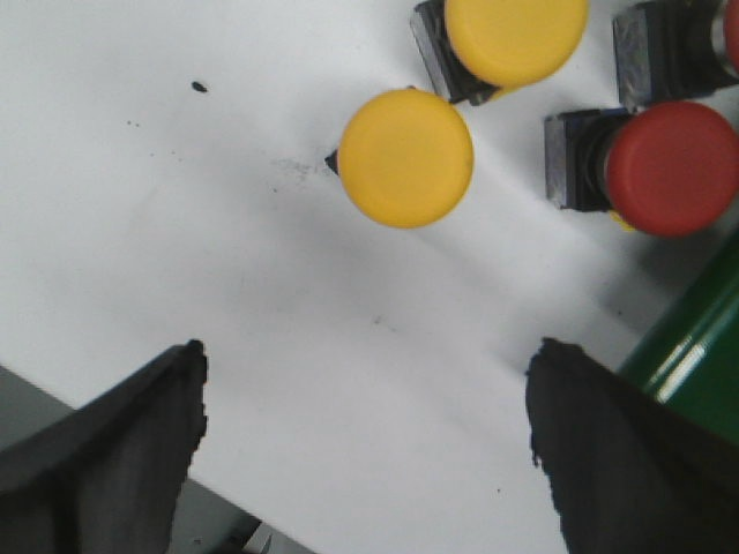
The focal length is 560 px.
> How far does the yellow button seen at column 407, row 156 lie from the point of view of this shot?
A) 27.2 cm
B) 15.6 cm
B
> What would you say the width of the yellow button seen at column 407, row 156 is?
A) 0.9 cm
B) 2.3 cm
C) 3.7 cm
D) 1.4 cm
C
